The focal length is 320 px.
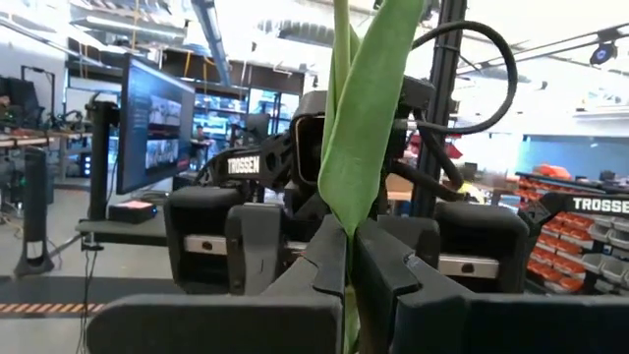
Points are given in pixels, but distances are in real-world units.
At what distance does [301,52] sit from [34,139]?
369.2 cm

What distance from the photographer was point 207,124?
189.24 inches

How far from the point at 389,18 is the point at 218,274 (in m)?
0.165

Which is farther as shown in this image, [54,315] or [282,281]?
[54,315]

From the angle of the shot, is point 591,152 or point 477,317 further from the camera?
point 591,152

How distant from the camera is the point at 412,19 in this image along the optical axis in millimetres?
89

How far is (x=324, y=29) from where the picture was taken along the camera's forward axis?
4.091 metres

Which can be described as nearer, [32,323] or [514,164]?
[32,323]

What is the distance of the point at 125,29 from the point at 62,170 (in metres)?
2.300

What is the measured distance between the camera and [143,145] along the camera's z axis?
42.82 inches

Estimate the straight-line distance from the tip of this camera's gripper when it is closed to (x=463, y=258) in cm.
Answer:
8.9

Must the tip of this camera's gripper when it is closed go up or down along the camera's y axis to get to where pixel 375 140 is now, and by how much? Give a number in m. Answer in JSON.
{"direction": "up", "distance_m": 0.031}

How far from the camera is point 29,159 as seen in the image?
8.099ft

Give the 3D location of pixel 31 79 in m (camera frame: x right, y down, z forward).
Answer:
(-4.039, -1.432, 4.466)

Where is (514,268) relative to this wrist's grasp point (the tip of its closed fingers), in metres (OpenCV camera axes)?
(0.087, 0.024, 0.046)

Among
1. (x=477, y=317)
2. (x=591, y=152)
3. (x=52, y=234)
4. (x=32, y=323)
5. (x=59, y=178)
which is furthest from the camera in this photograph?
(x=59, y=178)

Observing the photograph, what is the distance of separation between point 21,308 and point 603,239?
4.580 metres

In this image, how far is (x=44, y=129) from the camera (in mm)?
4498

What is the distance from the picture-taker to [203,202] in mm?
172

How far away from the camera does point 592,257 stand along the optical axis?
294.8 centimetres

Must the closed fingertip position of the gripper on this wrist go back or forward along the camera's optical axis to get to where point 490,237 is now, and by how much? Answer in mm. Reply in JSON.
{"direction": "forward", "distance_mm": 54}

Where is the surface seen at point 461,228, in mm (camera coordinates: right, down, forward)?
(76, 25, 167)

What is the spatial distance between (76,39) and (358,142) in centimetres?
608.5

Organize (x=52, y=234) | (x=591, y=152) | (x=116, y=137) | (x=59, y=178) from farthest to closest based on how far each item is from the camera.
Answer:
1. (x=59, y=178)
2. (x=591, y=152)
3. (x=52, y=234)
4. (x=116, y=137)

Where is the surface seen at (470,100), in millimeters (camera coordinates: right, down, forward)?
(2300, -1194, 4761)

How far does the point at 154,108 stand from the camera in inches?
45.06

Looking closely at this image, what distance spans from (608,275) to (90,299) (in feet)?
13.798
